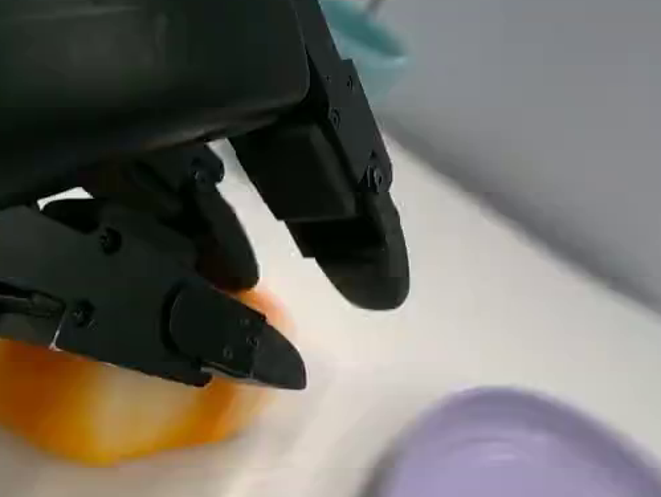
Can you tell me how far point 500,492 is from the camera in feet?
0.767

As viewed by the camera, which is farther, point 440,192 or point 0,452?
point 440,192

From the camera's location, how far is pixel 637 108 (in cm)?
40.4

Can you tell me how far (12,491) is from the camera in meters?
0.152

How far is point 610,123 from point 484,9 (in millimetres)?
137

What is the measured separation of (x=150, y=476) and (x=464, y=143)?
0.389 metres

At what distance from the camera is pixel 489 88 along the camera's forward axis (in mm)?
447

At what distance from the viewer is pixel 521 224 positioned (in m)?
0.486

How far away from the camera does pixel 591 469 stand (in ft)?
0.888

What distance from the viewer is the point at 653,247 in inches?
17.70

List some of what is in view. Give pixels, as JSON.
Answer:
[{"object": "bread", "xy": [110, 402]}, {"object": "mug", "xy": [364, 41]}]

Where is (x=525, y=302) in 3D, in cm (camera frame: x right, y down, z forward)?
(14.1, 3.9, 38.2)

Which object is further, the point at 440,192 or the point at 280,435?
the point at 440,192

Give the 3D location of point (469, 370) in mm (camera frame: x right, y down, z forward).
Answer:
(78, 69, 297)

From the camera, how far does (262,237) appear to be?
0.956 feet

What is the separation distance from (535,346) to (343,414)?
17.2 cm

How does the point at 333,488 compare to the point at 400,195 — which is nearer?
the point at 333,488

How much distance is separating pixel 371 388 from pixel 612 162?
0.309 meters
